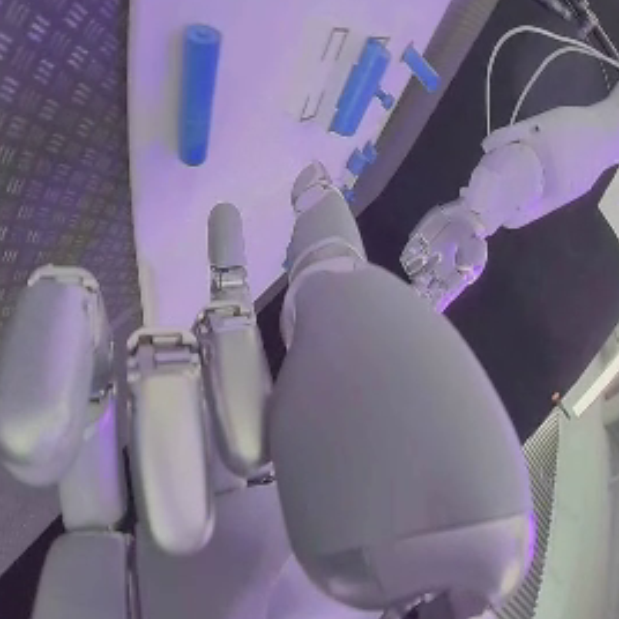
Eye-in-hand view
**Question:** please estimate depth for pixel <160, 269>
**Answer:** 18.5 cm

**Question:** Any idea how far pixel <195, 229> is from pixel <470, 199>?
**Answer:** 34.7 cm

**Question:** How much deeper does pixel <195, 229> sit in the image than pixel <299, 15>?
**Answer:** 5.7 cm

